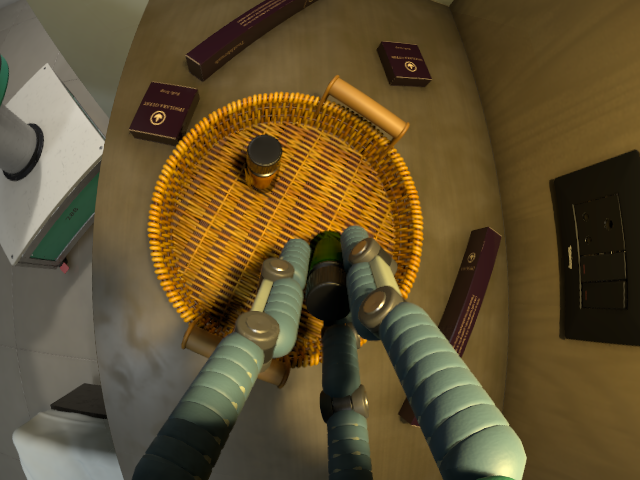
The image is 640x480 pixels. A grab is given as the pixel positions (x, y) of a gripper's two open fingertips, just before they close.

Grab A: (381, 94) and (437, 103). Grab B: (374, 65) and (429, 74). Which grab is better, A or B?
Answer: B

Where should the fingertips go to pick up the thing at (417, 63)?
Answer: [[391, 39], [416, 97]]

